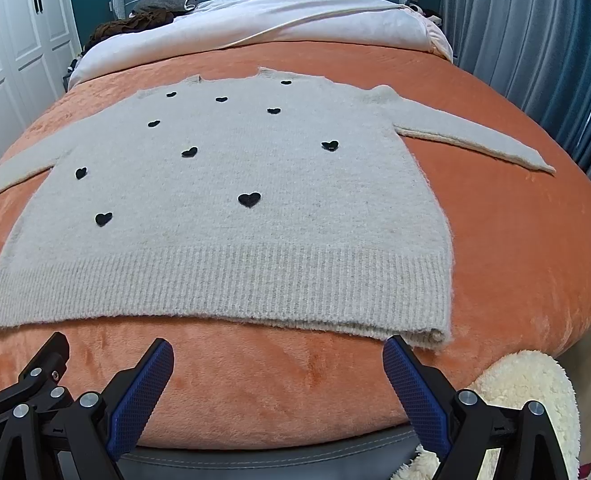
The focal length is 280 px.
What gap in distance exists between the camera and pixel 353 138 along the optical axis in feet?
1.10

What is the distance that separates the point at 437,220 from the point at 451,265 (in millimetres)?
53

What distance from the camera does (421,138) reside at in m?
0.38

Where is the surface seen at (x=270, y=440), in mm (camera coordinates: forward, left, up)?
(139, 14, -124)

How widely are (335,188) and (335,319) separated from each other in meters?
0.14

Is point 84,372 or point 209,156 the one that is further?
point 209,156

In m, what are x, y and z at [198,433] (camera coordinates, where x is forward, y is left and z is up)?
(0.137, 0.061, -0.122)

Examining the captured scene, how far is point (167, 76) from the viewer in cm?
58.5

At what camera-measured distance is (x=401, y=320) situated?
7.19 inches

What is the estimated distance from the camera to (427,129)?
38.2 cm

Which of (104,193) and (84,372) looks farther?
(104,193)

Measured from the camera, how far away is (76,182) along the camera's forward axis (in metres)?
0.28

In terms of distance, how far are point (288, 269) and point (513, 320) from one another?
0.22 meters

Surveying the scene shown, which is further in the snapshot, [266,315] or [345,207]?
[345,207]

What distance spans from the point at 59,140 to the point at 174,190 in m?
0.39

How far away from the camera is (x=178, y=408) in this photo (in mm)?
146

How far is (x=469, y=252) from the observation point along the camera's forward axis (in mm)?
240

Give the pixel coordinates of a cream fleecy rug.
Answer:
(515,394)
